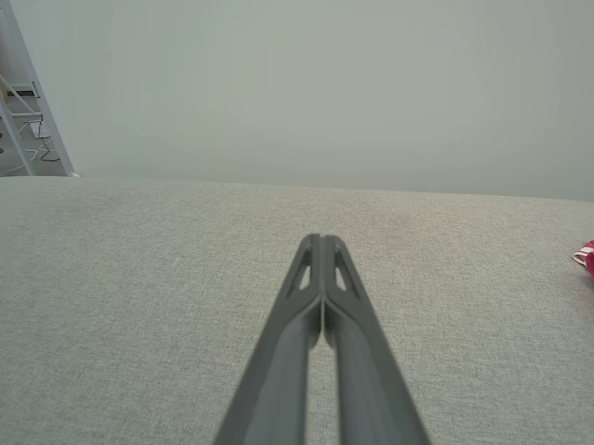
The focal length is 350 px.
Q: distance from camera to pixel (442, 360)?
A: 23.5 centimetres
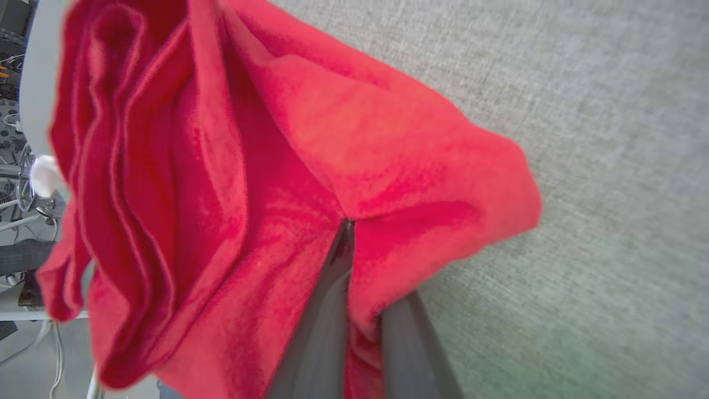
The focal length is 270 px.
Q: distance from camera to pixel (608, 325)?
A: 7.2 centimetres
